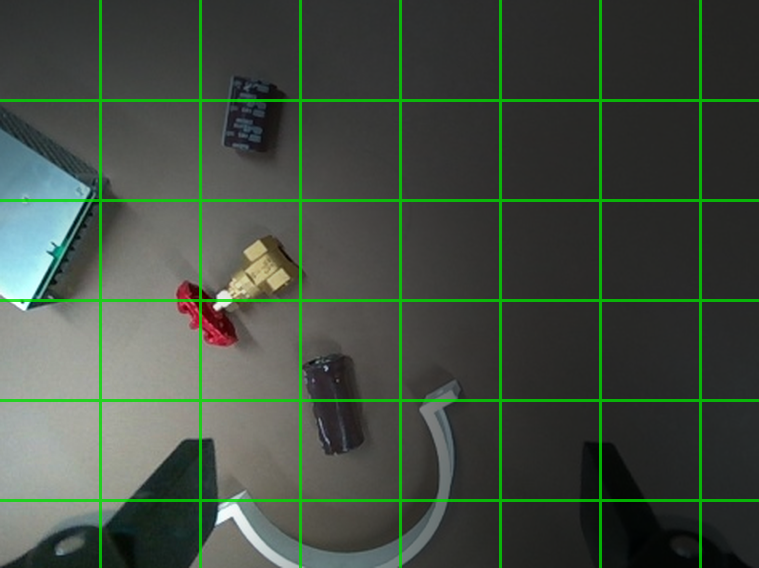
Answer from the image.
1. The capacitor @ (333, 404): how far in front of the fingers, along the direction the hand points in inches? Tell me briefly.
About 9.5 inches along the axis.
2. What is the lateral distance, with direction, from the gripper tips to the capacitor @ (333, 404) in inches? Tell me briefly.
About 2.3 inches left, I think.
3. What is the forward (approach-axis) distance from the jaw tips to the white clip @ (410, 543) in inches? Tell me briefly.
Approx. 9.4 inches.
